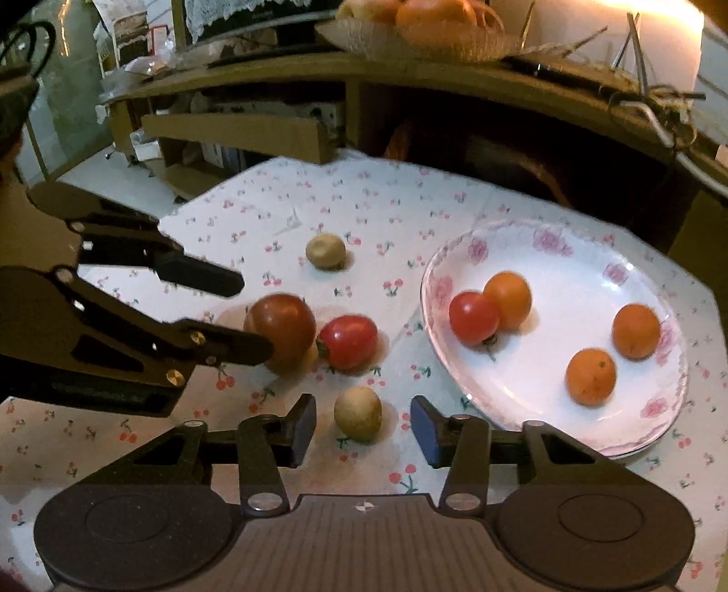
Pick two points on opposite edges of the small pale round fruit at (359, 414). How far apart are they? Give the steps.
Real span ≈ 2.1 cm
Endpoints: (334, 414), (382, 414)
Span in pixels = 382 - 334 = 48 px
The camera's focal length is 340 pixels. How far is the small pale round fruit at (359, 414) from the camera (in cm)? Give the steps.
Depth = focal length × real span / span in pixels = 340 × 2.1 / 48 = 14.9 cm
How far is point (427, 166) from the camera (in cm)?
40.8
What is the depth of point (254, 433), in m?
0.085
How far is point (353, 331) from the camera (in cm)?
18.0
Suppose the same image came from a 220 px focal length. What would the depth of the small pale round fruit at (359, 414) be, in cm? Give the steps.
Depth = focal length × real span / span in pixels = 220 × 2.1 / 48 = 9.6 cm
